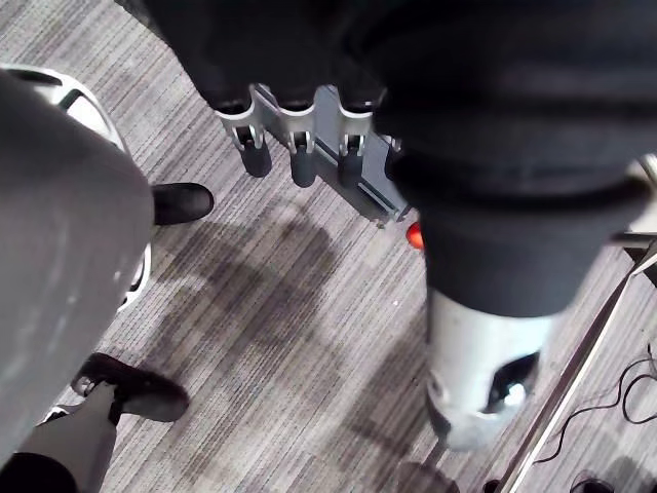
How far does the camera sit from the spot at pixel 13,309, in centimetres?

about 8.8 centimetres

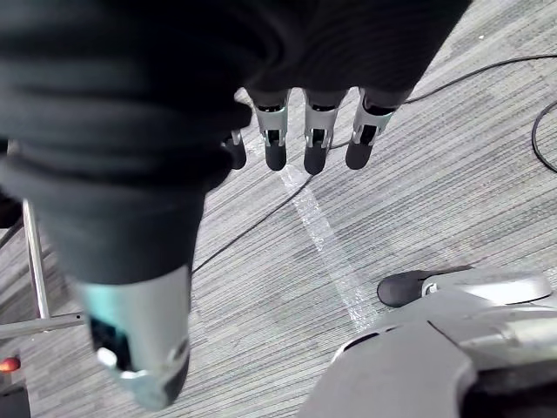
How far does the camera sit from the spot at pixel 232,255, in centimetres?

about 68.5 centimetres

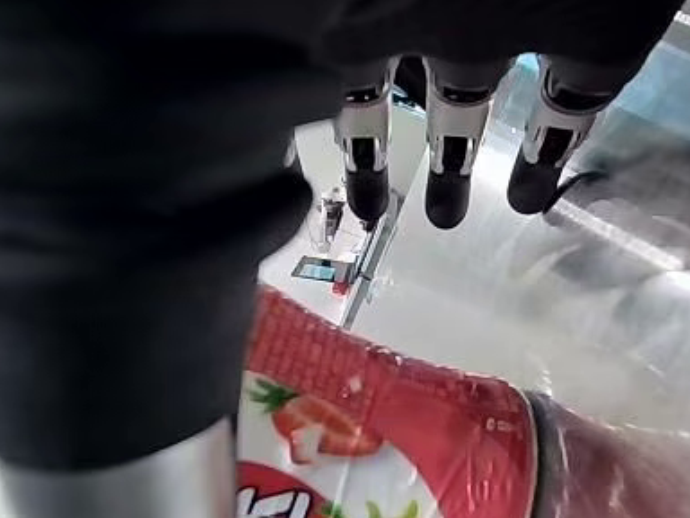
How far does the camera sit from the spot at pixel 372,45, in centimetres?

about 7.7 centimetres

